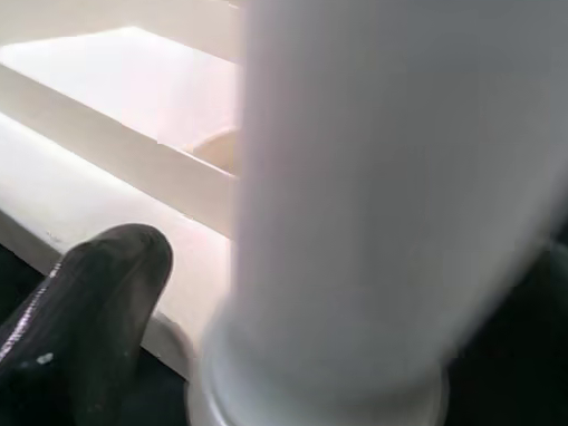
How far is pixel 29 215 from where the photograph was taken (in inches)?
5.60

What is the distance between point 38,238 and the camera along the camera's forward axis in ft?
0.453

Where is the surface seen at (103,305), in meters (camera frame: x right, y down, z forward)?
(-0.027, 0.013, 0.066)

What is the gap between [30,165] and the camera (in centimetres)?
15.3

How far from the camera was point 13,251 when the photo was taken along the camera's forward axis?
13.8 cm

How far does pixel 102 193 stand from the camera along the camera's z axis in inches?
5.72

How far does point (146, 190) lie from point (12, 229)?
46 mm

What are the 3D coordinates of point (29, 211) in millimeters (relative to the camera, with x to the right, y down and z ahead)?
(-83, -1, 143)

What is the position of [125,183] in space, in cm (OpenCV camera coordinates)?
(-5.3, -1.0, 14.8)

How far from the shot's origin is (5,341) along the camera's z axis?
0.056 m

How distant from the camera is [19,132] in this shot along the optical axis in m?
0.161

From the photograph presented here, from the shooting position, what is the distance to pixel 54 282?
6.3 cm

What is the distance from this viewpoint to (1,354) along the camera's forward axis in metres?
0.056

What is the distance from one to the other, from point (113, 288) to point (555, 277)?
0.215 feet
